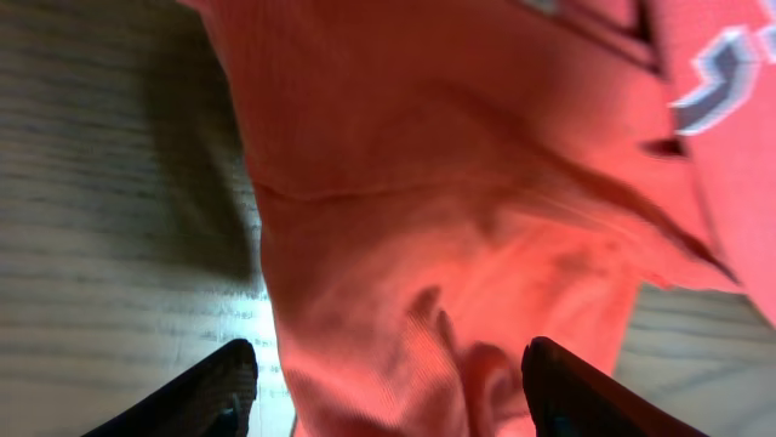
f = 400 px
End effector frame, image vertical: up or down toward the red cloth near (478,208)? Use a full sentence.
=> To be aimed dead at the red cloth near (478,208), I should move in my camera view up.
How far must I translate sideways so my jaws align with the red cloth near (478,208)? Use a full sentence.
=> Measured sideways from the fingers, the position of the red cloth near (478,208) is 27 mm right.
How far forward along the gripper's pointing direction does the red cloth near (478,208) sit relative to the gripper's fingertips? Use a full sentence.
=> Measured along the approach axis, the fingertips are short of the red cloth near (478,208) by 35 mm.
